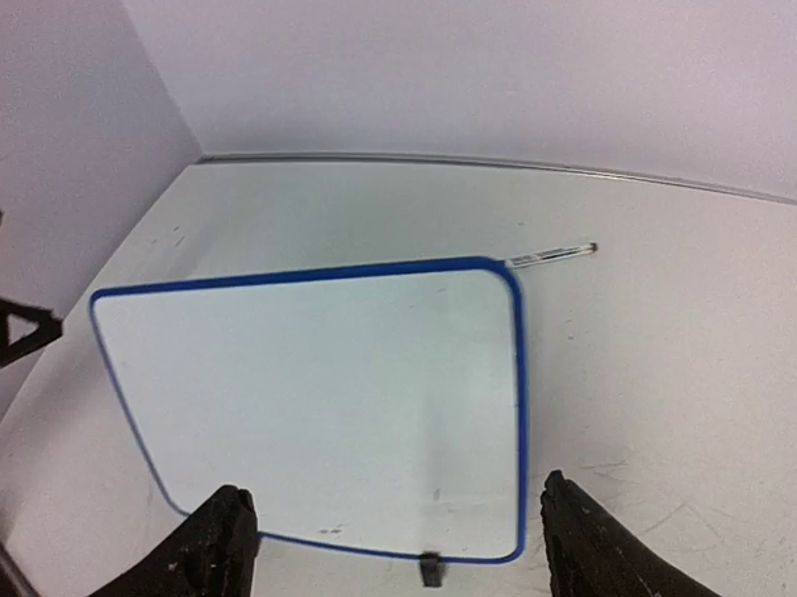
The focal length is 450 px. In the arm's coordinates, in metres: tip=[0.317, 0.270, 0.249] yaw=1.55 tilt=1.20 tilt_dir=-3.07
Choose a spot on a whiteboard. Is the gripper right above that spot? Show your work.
Whiteboard: at (355, 396)
Where the gripper would land: (479, 579)
Error right in the picture: about -0.051 m
Error up in the picture: about 0.093 m
Picture right, in the arm's axes = (cos(yaw), sin(yaw)) = (cos(1.55), sin(1.55)) = (0.021, 1.000)
Picture up, in the arm's axes = (-sin(yaw), cos(yaw)) = (-1.000, 0.021)
Move = error right * picture right + error up * picture up = -0.051 * (0.021, 1.000) + 0.093 * (-1.000, 0.021) = (-0.094, -0.049) m
Target = tip + move = (0.317, 0.270) + (-0.094, -0.049) = (0.223, 0.221) m
Distance to move = sqrt((-0.094)^2 + (-0.049)^2) = 0.106 m
Lined up (within 0.02 m)? 0.106 >= 0.02, so no
